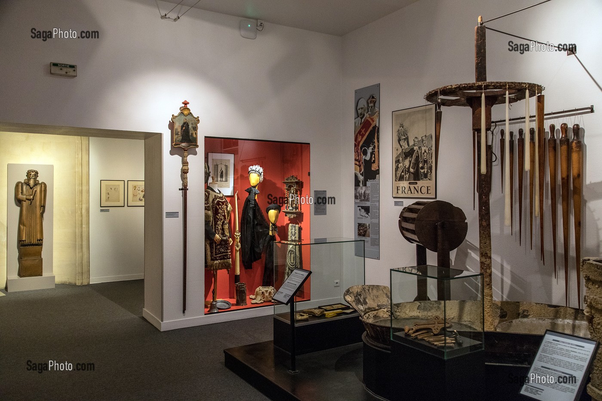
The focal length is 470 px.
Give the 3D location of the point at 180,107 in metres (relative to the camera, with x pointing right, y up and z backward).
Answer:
(-1.43, 1.10, -5.60)

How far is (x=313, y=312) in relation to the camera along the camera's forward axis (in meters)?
4.28

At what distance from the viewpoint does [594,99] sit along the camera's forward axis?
3953 mm

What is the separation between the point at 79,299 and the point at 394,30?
6025 mm

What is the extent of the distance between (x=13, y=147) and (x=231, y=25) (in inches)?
187

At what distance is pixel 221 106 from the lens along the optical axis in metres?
5.98

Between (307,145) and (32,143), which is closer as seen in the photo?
(307,145)

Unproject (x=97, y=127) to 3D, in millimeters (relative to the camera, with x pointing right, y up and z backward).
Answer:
(-2233, 797, -5176)

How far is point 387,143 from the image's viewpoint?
617 centimetres

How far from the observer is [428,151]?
18.2 feet

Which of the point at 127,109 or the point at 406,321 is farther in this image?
the point at 127,109

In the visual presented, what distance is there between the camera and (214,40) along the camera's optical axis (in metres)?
5.96

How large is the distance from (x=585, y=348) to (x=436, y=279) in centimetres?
77

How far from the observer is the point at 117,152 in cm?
900

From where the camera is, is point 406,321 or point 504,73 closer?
point 406,321

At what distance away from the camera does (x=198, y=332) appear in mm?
5473

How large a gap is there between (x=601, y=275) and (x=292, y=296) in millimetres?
2001

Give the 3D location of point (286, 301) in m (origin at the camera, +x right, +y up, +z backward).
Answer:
(-0.11, -0.76, -3.57)

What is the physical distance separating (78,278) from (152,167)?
12.6 ft

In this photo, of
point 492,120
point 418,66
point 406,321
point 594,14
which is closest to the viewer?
point 406,321

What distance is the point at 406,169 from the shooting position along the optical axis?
5863mm

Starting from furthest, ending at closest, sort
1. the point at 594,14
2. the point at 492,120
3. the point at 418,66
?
the point at 418,66
the point at 492,120
the point at 594,14

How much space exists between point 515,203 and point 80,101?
15.1 feet
